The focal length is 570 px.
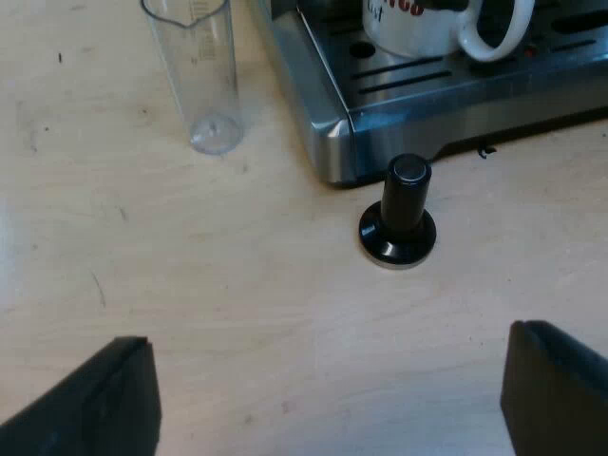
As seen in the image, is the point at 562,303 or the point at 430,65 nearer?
the point at 562,303

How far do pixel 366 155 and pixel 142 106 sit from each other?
0.188 m

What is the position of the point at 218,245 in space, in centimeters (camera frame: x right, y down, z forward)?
(-6.1, 0.2, 37.7)

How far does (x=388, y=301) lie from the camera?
353mm

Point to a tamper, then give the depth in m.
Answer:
(399, 214), 0.339 m

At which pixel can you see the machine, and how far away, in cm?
(328, 133), 36.3 cm

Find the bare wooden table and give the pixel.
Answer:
(191,285)

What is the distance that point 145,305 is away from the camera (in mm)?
353

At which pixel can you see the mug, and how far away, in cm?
(418,26), 37.1 cm

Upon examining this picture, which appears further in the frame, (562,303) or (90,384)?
(562,303)

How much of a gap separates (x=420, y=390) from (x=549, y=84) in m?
0.223

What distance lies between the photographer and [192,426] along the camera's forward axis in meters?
0.311

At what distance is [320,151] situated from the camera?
1.229 feet

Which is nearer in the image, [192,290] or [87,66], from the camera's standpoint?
[192,290]

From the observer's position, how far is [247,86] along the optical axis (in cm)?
46.1

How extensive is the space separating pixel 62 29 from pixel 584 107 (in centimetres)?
42.9

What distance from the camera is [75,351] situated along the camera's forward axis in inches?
13.24

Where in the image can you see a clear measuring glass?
(194, 66)

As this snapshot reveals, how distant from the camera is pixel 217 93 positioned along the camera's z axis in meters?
0.382

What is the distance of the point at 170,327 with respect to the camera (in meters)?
0.344

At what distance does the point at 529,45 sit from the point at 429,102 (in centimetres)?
9.2

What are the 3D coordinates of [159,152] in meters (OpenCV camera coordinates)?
(-0.112, -0.066, 0.422)
